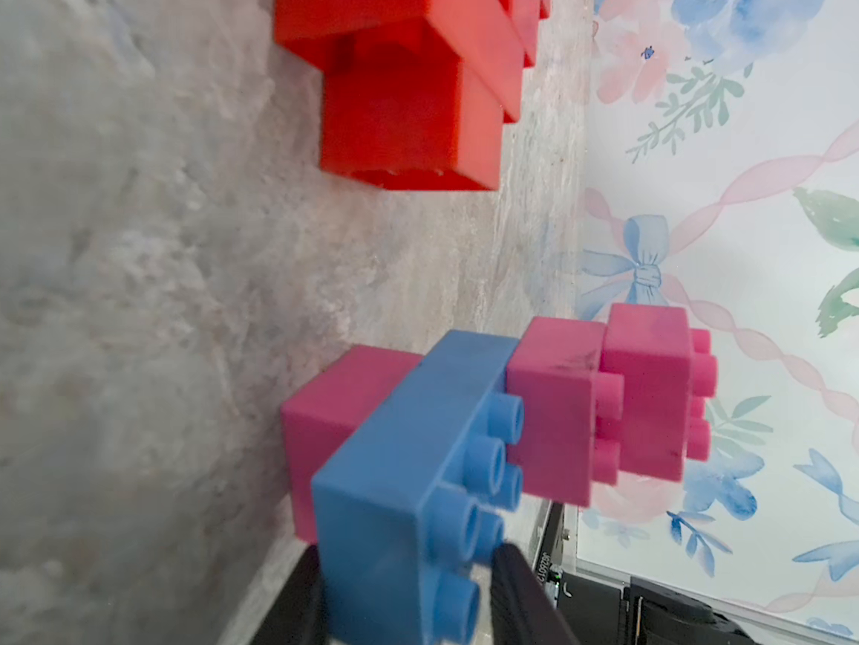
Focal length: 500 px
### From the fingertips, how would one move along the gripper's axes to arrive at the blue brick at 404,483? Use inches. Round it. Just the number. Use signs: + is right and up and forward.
[0, 1, 0]

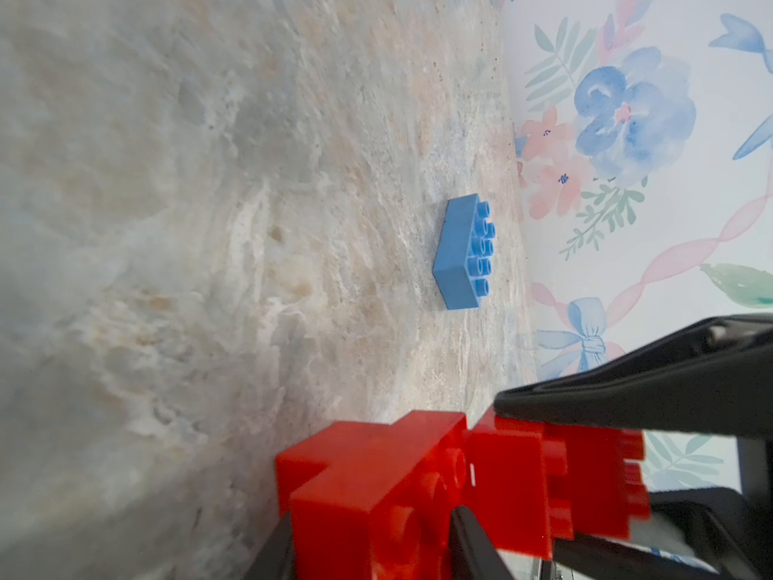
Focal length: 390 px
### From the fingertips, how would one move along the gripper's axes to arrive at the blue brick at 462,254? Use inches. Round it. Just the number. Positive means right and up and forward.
[2, 0, 5]

